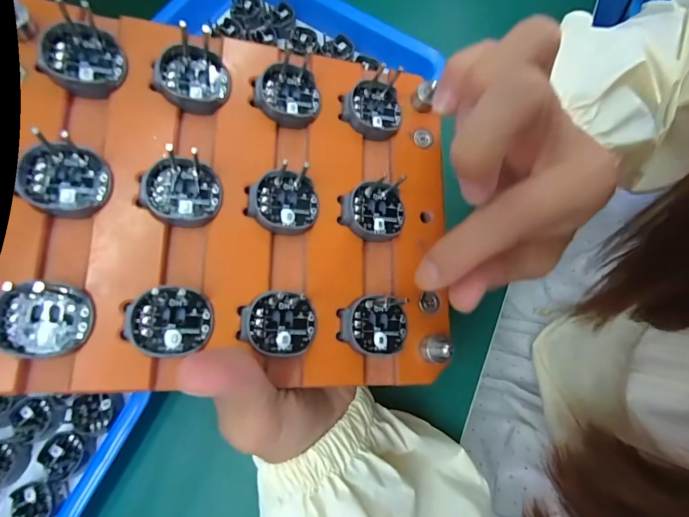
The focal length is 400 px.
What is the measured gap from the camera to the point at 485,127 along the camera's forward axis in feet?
0.401

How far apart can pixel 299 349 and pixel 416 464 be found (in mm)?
124

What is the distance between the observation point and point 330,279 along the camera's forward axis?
17.1 cm

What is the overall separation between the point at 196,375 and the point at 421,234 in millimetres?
115

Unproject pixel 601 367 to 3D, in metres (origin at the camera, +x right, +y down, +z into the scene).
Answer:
(0.216, 0.092, 0.338)

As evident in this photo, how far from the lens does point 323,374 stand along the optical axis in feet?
0.529

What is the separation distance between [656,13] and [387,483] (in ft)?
1.190

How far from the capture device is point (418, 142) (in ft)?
0.643

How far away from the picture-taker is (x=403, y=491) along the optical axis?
0.193 m

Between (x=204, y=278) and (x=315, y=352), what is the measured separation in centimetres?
5.3

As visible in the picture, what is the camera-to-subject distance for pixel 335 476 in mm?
181

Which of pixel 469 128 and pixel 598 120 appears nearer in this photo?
pixel 469 128

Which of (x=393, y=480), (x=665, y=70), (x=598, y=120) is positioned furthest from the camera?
(x=665, y=70)

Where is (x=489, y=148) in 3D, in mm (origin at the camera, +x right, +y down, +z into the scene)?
(45, -34, 123)

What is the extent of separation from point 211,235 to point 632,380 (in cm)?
26.3

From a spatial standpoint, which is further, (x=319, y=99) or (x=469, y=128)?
(x=319, y=99)

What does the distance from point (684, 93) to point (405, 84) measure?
212mm

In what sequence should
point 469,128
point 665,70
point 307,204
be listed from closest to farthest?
1. point 469,128
2. point 307,204
3. point 665,70

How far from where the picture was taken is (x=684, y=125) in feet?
0.969

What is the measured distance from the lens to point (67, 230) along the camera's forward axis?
153 millimetres

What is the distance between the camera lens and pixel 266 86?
177mm

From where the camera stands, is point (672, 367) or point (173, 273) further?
point (672, 367)

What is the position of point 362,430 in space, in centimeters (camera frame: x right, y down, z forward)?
(0.9, 8.4, 19.6)
